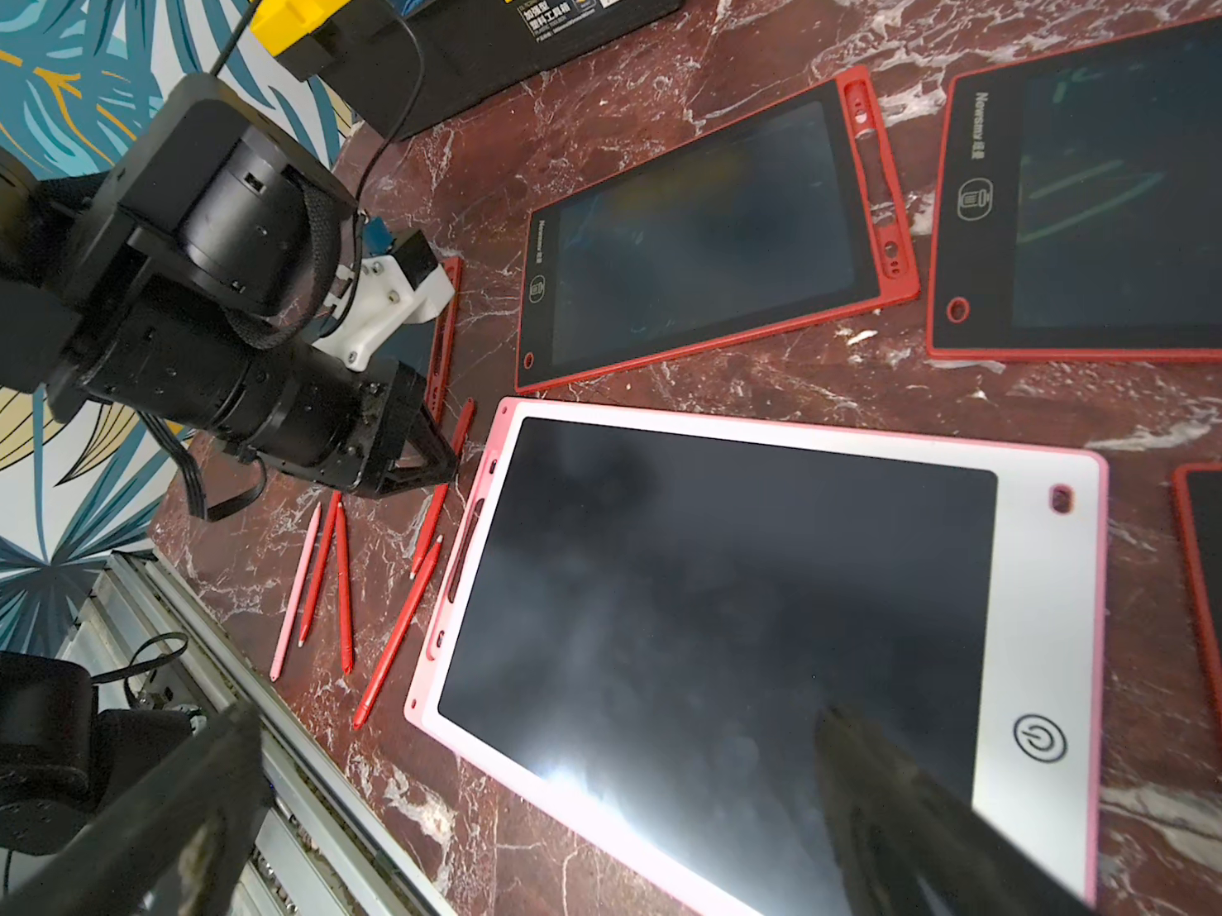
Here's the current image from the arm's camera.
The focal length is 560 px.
So how far away from us is the red tablet at pixel (748, 236) in this picture, in cm? 31.0 centimetres
Between the red stylus at pixel (428, 566) and the pink-and-white tablet at pixel (704, 576), which is nearer the lens? the pink-and-white tablet
Length of the red tablet at pixel (748, 236) (longest side), in cm? 22.5 centimetres
